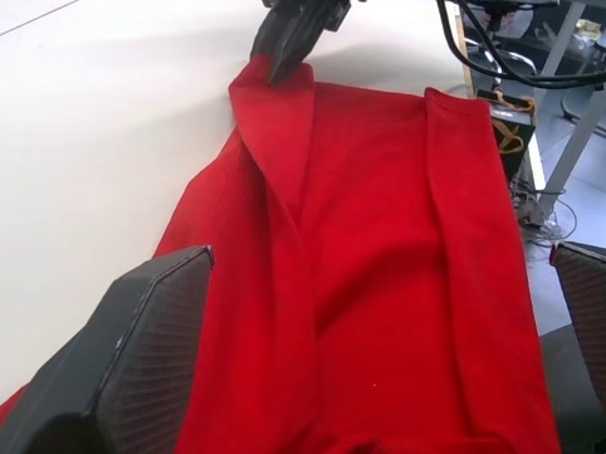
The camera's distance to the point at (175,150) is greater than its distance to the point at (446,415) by 125mm.
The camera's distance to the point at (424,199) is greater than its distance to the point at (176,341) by 187mm.
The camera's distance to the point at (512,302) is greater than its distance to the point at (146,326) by 143mm.
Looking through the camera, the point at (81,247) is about 230mm away.
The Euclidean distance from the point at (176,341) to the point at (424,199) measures 209mm.
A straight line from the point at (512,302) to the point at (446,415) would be 66mm long.
